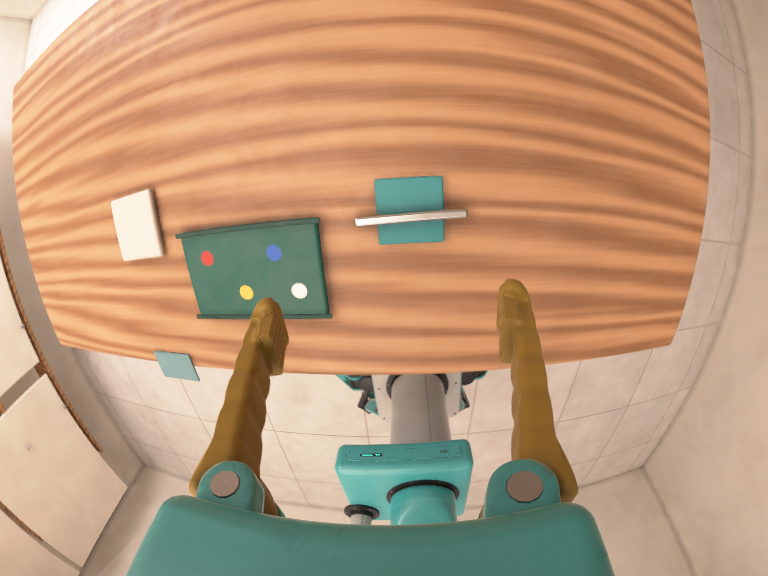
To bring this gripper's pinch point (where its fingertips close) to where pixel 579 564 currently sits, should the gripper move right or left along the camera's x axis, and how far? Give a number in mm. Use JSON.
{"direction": "right", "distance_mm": 31}

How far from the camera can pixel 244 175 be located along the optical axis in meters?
0.389

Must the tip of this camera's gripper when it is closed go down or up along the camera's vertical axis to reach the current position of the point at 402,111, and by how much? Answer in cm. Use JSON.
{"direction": "up", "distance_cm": 24.0}

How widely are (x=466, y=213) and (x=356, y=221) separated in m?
0.143

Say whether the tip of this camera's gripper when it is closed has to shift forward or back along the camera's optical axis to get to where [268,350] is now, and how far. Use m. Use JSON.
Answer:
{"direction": "back", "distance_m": 0.033}

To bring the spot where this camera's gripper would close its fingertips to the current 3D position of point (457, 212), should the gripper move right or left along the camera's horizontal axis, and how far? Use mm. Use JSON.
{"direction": "right", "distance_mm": 91}

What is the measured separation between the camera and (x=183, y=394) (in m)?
1.677

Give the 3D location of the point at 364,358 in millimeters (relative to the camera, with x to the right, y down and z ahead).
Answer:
(-32, 117, 500)

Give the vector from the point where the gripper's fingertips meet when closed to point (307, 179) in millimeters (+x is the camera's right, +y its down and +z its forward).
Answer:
(-106, -161, 213)

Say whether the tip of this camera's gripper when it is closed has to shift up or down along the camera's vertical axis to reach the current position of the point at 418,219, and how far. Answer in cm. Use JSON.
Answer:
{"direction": "up", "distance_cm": 10.2}

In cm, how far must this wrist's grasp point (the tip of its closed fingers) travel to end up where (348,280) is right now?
27.6

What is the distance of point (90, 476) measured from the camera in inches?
49.32

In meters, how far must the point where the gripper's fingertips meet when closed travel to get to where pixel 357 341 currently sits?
0.322

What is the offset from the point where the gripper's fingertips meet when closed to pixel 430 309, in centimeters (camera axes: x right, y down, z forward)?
(6.7, 1.8, 28.2)

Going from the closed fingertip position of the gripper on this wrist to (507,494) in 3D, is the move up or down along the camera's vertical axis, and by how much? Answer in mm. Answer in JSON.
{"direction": "down", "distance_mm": 33}

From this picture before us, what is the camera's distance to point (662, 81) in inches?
10.83

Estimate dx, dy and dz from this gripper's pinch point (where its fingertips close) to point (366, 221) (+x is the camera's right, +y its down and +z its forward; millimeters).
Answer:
(-25, -100, 214)

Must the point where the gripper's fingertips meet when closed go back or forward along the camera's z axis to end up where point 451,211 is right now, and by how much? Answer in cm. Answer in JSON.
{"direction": "forward", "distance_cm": 20.3}
